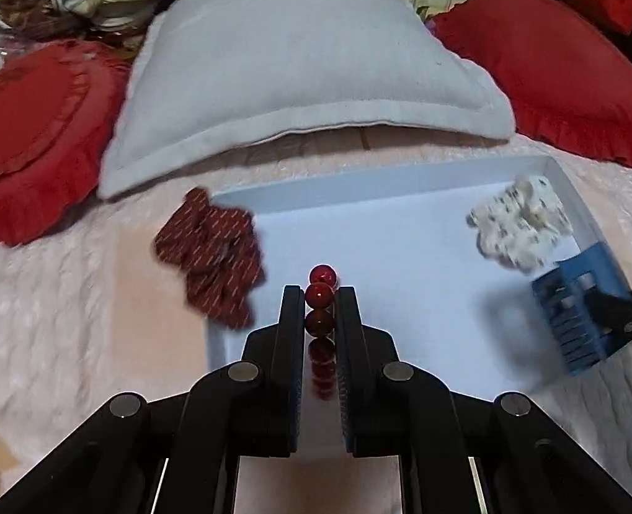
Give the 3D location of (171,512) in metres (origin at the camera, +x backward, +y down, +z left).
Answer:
(-0.043, 0.038, 0.020)

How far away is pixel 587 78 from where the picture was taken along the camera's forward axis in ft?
1.174

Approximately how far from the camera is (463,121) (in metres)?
0.338

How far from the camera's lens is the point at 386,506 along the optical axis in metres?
0.214

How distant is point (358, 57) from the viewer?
31.3 cm

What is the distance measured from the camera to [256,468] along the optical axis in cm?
22.9

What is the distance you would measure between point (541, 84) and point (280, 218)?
359 millimetres

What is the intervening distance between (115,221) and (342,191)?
0.705ft

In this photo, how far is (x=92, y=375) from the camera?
0.257 metres

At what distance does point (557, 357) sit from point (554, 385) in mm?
24

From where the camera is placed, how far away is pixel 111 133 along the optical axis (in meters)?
0.346

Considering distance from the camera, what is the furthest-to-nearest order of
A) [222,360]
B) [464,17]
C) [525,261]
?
[464,17]
[525,261]
[222,360]

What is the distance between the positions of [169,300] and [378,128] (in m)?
0.277

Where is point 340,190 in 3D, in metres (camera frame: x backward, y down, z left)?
(-0.329, -0.057, -0.022)

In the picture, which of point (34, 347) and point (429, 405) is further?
point (34, 347)

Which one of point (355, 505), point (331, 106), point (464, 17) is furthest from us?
point (464, 17)

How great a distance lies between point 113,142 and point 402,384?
374mm

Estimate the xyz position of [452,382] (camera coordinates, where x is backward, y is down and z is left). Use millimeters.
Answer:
(-255, 93, -97)

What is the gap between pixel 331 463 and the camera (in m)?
0.231

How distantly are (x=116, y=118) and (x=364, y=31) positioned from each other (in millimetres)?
274

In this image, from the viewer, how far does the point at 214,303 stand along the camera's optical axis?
24.8cm

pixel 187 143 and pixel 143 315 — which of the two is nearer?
pixel 143 315

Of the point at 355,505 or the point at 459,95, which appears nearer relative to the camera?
the point at 355,505
